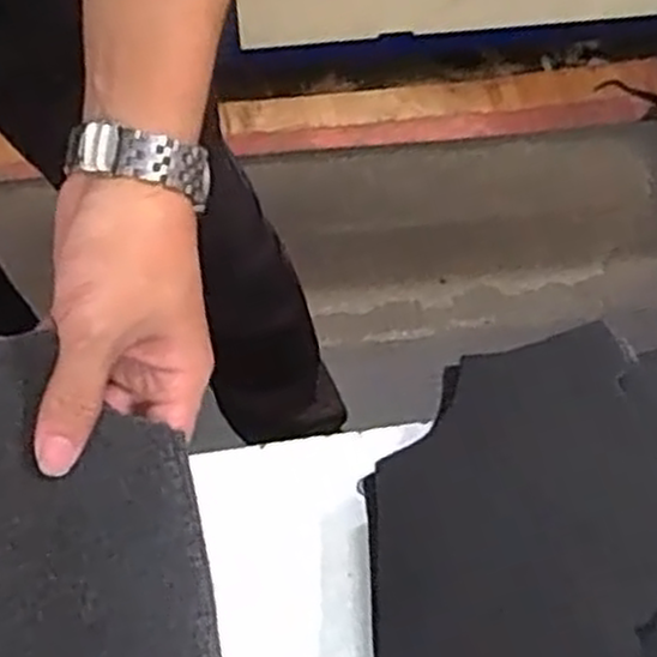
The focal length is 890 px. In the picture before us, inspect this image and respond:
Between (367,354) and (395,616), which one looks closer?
(395,616)

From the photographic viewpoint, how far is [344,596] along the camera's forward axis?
384 millimetres

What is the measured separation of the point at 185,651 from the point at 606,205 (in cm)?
112.9

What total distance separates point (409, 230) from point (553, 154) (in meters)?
0.281

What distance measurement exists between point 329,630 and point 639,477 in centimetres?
14.8

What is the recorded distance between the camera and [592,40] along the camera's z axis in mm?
1782

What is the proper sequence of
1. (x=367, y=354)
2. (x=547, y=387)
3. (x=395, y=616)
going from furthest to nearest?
(x=367, y=354) > (x=547, y=387) > (x=395, y=616)

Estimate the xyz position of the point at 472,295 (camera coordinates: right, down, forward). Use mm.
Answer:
(199, -43, 1232)

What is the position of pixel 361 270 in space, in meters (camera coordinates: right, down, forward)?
(0.046, -0.077, 1.229)

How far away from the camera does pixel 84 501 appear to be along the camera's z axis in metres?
0.370

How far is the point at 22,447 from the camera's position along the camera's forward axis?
37.9cm

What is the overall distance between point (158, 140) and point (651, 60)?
1.398 metres

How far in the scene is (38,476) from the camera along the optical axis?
0.374 m

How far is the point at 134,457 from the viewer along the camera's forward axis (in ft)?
1.232

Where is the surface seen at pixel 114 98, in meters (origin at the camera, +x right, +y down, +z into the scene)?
(-0.087, -0.093, 0.374)

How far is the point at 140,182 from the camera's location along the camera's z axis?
1.204ft

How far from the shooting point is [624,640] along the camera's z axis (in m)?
0.337

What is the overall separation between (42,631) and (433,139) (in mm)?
1229

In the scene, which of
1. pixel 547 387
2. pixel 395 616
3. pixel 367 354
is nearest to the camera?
pixel 395 616

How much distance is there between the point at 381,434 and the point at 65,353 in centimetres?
15.4

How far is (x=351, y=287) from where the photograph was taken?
1.213 meters
